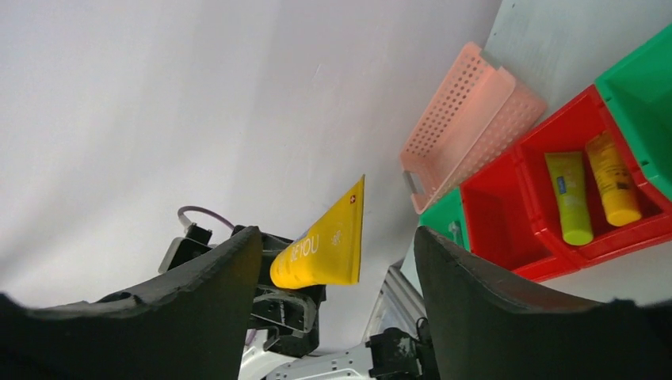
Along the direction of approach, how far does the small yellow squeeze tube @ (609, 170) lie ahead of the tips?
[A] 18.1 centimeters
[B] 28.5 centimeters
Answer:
A
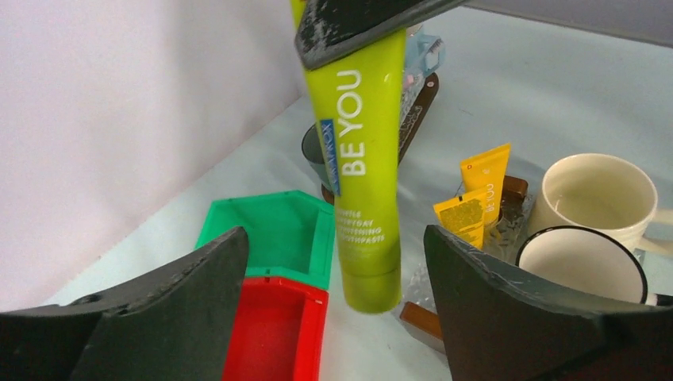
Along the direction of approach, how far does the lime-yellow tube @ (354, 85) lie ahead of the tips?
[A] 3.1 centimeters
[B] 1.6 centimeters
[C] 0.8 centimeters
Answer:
A
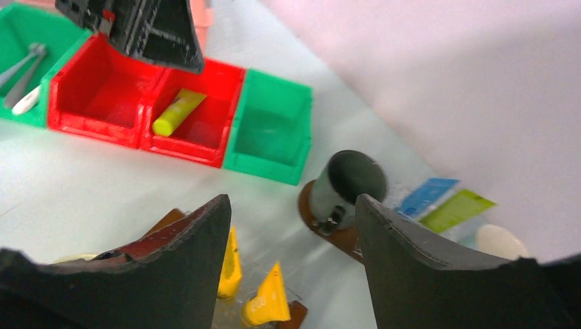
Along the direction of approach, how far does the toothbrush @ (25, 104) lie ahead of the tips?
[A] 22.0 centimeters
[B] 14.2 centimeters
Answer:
A
